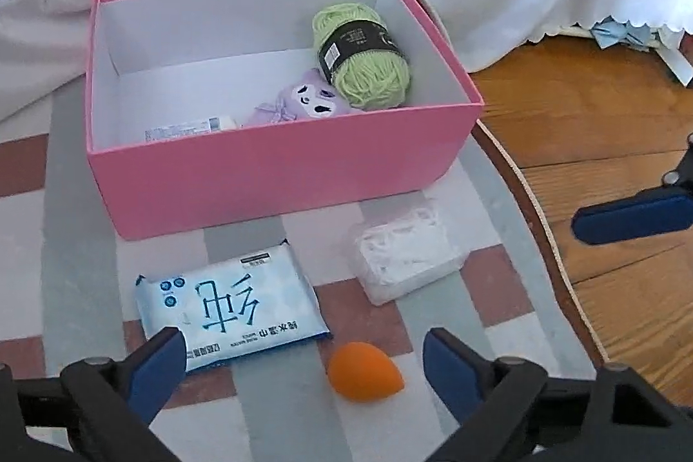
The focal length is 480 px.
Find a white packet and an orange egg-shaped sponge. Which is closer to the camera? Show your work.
White packet: at (405, 261), depth ≈ 35.2 cm
Orange egg-shaped sponge: at (363, 371), depth ≈ 29.3 cm
Compare the depths: 29.3 < 35.2
Closer to the camera: orange egg-shaped sponge
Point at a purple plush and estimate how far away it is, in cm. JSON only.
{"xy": [305, 103], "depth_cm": 40.5}
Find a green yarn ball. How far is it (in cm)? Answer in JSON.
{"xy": [363, 58], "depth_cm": 40.3}
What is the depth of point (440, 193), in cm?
42.3
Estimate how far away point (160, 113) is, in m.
0.434
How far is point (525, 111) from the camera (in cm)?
51.5
